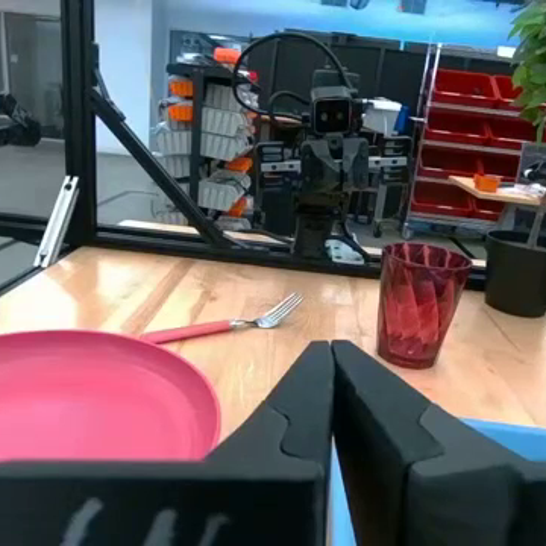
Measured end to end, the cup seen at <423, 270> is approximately 12.6 cm.
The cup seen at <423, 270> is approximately 7.2 cm in width.
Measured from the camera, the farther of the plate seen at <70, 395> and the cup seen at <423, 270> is the cup.
